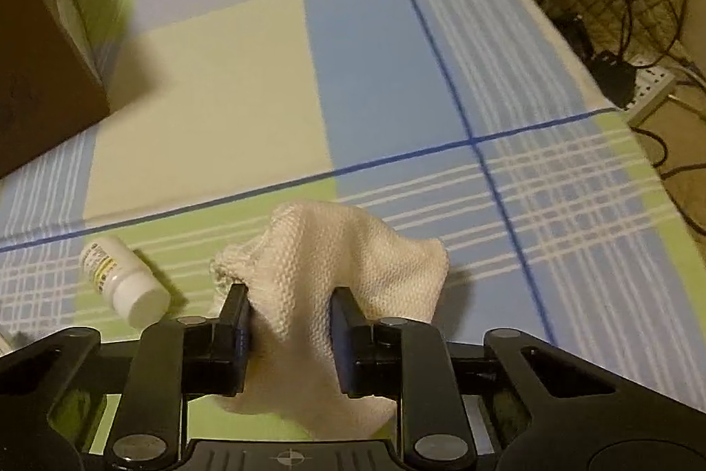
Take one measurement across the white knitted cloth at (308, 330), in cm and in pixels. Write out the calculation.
Actual size ≈ 6.4 cm
Opposite edges: (281, 415), (349, 207)
Size in pixels = √((349 − 281)² + (415 − 207)²) = 219 px
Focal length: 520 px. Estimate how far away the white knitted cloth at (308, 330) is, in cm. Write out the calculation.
Distance from the camera = focal length × actual size ÷ size in pixels = 520 × 6.4 ÷ 219 = 15.2 cm
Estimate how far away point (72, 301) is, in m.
0.253
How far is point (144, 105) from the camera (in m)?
0.330
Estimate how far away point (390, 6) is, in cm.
33.6
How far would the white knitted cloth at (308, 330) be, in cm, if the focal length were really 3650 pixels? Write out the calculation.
Distance from the camera = focal length × actual size ÷ size in pixels = 3650 × 6.4 ÷ 219 = 106.7 cm
